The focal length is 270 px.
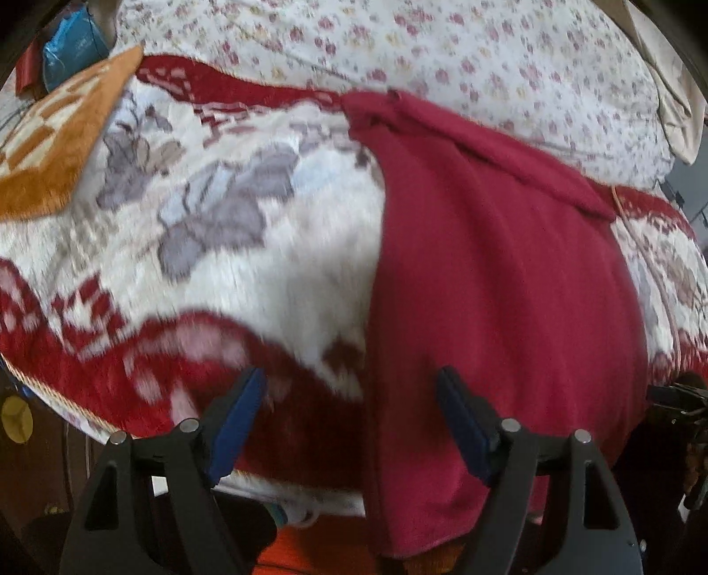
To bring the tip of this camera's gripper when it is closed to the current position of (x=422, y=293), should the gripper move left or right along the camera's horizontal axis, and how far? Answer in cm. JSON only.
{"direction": "right", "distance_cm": 4.1}

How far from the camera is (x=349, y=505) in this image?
0.440ft

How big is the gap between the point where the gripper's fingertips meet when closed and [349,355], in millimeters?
18

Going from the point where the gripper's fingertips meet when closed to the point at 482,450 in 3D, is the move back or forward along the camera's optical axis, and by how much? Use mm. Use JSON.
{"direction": "back", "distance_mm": 66}

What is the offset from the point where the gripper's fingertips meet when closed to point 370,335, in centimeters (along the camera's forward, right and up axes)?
(1.5, 1.1, 1.4)

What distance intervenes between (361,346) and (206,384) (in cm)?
8.8

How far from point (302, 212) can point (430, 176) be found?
0.110 metres

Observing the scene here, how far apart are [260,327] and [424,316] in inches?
3.47

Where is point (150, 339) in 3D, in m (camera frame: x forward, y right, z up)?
(0.131, -0.121, -0.026)

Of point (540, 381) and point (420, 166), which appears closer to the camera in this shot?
point (540, 381)

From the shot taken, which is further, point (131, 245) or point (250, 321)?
point (131, 245)

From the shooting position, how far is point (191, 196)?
7.42 inches

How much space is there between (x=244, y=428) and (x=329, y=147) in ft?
0.788

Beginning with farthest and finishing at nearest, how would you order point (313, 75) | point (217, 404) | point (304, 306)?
point (313, 75), point (304, 306), point (217, 404)

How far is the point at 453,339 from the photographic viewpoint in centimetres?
13.6

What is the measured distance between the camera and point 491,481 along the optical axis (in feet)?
0.179

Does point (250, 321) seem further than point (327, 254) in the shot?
No

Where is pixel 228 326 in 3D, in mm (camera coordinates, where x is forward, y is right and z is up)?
(135, -65, -16)

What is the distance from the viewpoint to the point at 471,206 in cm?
18.1

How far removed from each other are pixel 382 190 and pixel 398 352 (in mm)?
129

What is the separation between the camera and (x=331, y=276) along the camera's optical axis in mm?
164

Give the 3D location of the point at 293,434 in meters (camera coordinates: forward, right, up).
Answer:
(0.129, -0.030, -0.073)

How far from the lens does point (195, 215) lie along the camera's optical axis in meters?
0.176

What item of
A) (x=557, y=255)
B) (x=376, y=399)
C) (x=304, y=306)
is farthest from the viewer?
(x=557, y=255)

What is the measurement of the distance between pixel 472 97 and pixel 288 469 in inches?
22.37

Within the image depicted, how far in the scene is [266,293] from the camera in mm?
150

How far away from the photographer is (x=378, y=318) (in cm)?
14.6
